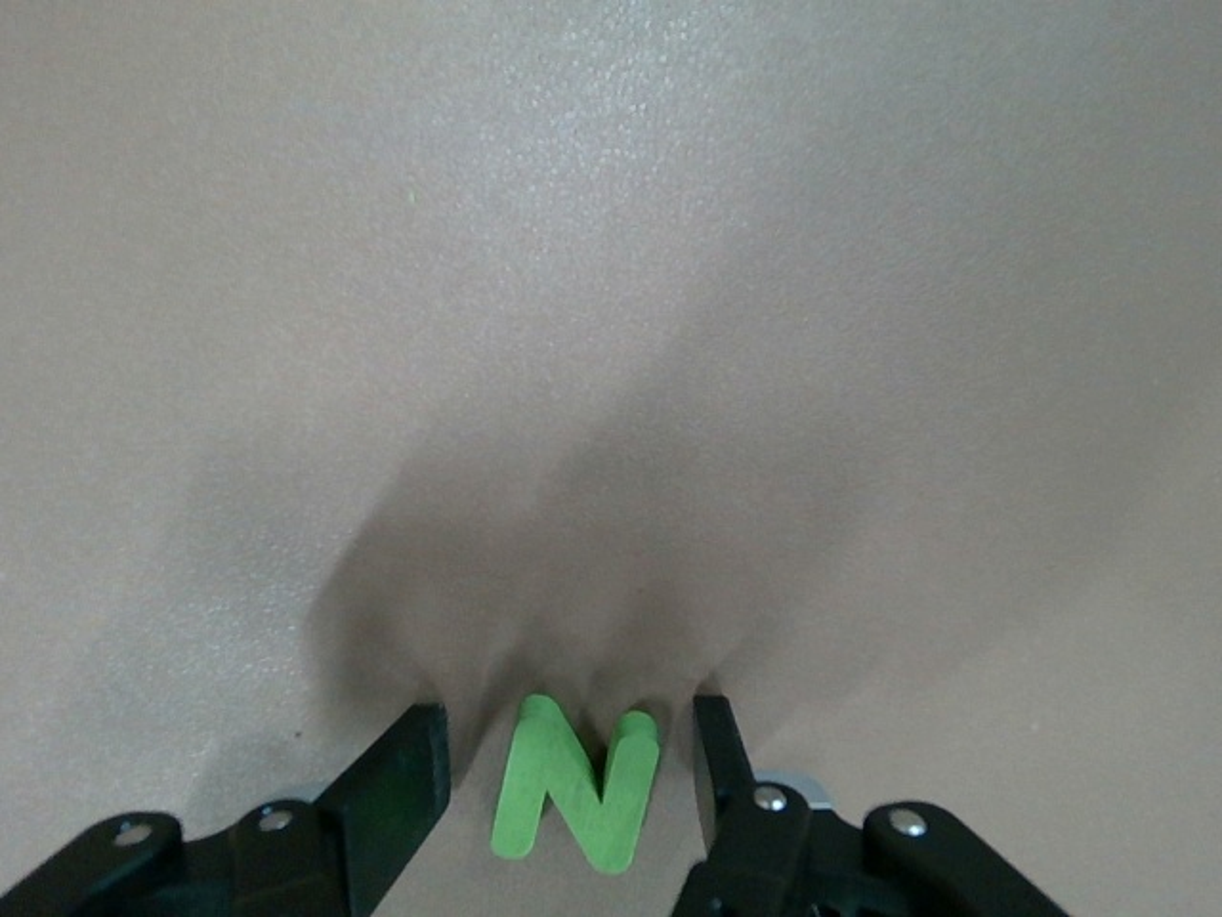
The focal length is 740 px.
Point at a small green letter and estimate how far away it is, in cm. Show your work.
Location: (548, 765)
Opposite edges: (507, 770), (647, 800)
Size in pixels = √((647 - 507)² + (800 - 770)²) = 143 px
Actual size ≈ 2.9 cm
Depth = focal length · actual size / size in pixels = 740 · 2.9 / 143 = 15.0 cm
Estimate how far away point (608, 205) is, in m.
0.136
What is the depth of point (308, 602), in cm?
14.4
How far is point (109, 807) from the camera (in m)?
0.148
